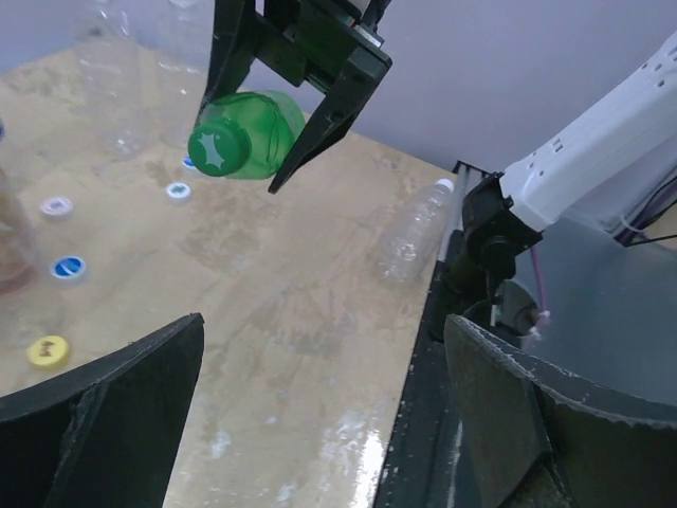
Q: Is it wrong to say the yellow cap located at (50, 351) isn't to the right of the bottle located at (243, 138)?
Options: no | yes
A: no
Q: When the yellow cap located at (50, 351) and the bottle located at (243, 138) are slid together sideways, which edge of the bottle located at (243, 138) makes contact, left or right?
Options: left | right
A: left
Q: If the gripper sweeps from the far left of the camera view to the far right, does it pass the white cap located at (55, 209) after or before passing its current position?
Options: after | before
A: before
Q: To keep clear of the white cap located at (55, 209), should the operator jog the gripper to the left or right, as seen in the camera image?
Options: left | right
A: right
